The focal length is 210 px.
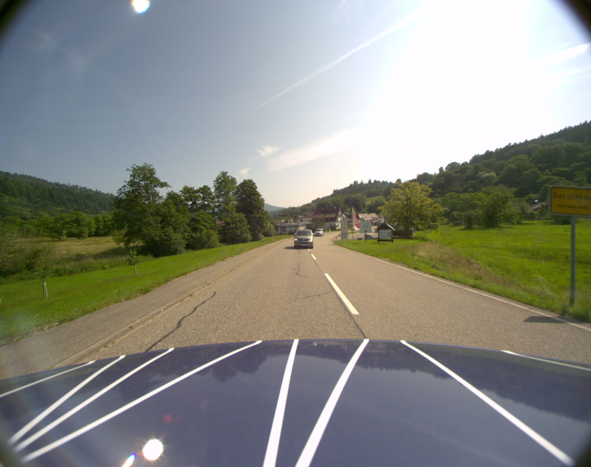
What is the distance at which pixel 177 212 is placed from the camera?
140ft

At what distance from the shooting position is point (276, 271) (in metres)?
9.24

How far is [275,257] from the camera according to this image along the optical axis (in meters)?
14.3

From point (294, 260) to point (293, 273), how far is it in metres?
3.89

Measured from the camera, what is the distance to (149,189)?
36697 mm

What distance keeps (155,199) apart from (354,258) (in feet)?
129

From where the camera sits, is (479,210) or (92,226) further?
(92,226)

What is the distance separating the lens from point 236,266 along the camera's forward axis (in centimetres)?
1026

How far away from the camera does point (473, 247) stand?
26.9m

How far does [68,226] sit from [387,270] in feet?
335

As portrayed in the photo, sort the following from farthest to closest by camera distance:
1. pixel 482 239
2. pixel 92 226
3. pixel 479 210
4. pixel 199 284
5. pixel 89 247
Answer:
pixel 92 226
pixel 479 210
pixel 89 247
pixel 482 239
pixel 199 284

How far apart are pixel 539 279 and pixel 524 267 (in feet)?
12.4

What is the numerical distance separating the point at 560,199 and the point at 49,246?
141ft

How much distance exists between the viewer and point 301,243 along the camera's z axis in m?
21.5

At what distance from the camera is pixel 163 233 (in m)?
39.4

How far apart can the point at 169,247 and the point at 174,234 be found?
278cm

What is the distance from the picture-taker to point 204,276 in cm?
819

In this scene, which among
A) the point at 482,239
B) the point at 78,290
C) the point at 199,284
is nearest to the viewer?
the point at 199,284

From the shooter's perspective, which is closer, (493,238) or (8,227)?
(8,227)

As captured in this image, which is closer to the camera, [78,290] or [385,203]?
[78,290]

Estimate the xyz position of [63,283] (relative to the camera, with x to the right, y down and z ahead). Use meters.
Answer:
(-24.04, 4.91, 21.35)

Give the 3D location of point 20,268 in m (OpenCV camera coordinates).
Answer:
(-32.31, 3.87, 24.27)

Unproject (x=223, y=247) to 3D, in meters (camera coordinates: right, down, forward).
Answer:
(-17.17, 2.66, 48.96)
